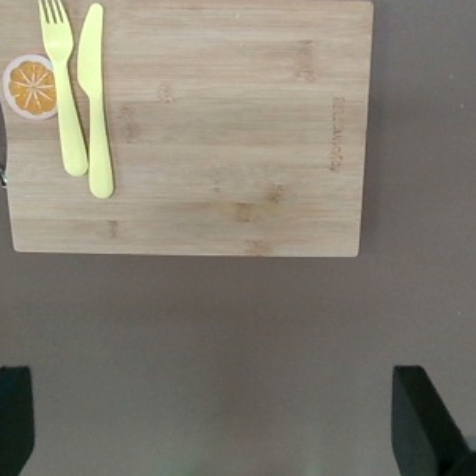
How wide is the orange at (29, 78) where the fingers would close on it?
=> Somewhere near 4.5 centimeters.
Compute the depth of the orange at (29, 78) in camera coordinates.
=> Looks like 53.0 centimeters.
